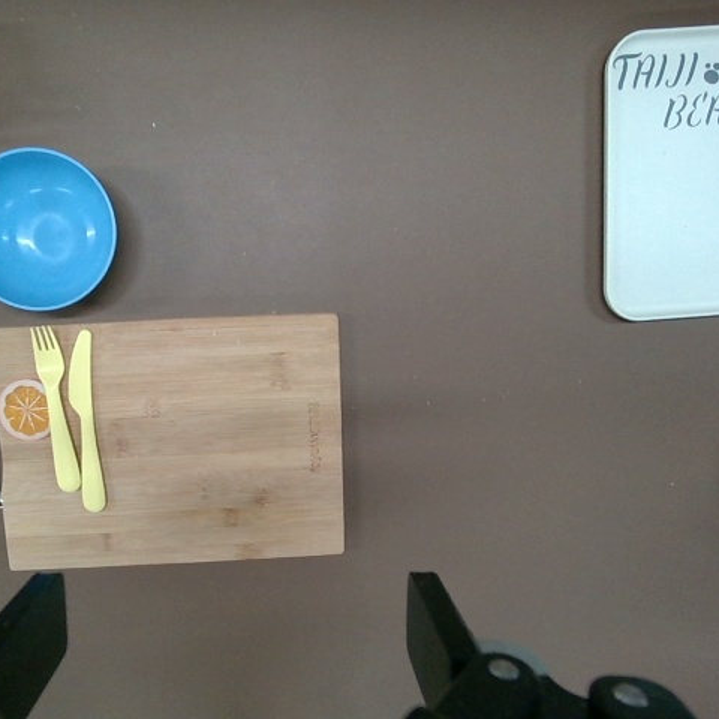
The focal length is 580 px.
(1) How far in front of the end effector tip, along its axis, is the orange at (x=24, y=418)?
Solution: 37.5 centimetres.
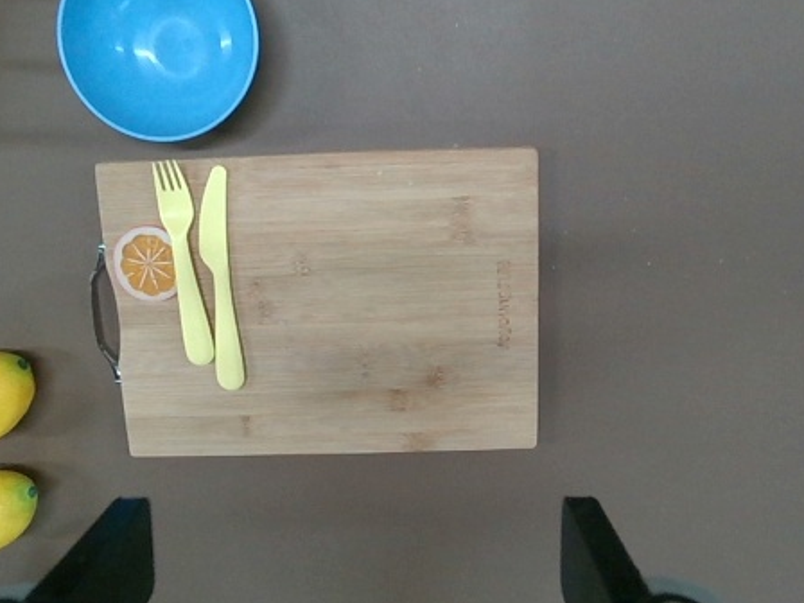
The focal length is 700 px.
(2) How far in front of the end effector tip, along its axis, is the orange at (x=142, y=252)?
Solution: 36.4 centimetres.
